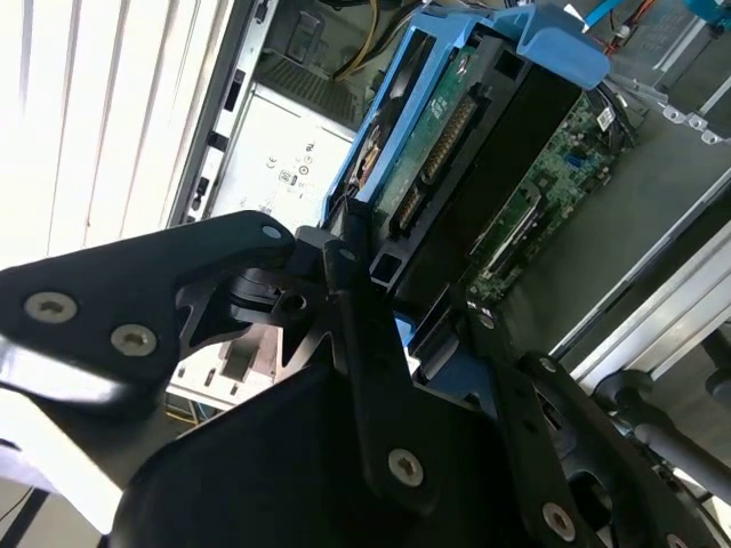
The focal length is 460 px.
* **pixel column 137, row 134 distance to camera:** 0.471 m
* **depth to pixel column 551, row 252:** 0.492 m
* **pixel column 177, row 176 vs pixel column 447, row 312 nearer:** pixel column 447, row 312
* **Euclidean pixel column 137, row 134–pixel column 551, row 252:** 0.458 m
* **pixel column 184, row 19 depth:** 0.413 m
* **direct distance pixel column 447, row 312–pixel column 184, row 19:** 0.420 m
